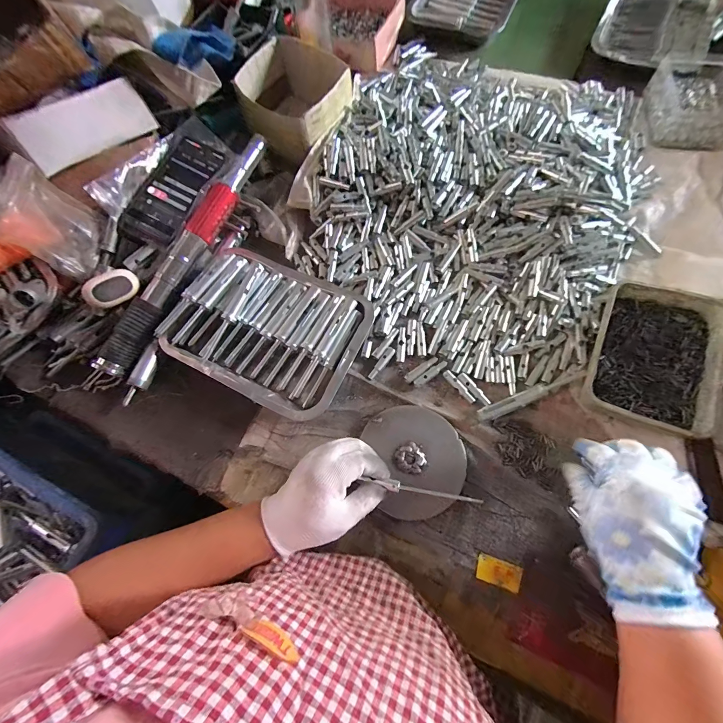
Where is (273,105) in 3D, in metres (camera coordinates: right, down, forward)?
(-0.156, -0.453, 0.587)

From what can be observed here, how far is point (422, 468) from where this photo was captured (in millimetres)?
387

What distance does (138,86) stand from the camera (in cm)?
47.9

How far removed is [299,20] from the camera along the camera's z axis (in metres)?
0.551

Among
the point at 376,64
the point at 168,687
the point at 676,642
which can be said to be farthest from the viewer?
the point at 376,64

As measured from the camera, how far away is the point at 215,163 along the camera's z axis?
19.53 inches

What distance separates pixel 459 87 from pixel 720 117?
41.2cm

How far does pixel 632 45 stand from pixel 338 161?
0.597m

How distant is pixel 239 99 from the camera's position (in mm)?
524

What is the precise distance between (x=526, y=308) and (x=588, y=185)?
0.213 m

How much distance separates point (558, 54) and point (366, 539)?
2.904ft

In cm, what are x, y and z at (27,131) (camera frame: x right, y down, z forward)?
(-40.6, -28.0, 40.3)

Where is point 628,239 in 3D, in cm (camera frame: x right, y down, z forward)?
(37.3, -17.0, 46.5)

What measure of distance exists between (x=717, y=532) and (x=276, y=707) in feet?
1.519

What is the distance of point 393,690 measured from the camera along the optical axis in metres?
0.206

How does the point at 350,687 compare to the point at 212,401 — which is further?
the point at 212,401

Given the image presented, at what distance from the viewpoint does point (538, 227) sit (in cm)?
46.2

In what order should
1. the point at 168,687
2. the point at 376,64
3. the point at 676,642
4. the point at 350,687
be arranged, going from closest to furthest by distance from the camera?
1. the point at 168,687
2. the point at 350,687
3. the point at 676,642
4. the point at 376,64

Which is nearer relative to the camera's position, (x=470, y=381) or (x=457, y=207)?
(x=470, y=381)

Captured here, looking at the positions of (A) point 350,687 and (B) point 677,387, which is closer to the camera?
(A) point 350,687

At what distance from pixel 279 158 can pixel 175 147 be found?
0.525 ft

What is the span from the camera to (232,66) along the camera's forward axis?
534 mm

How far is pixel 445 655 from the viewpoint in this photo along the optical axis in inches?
9.89
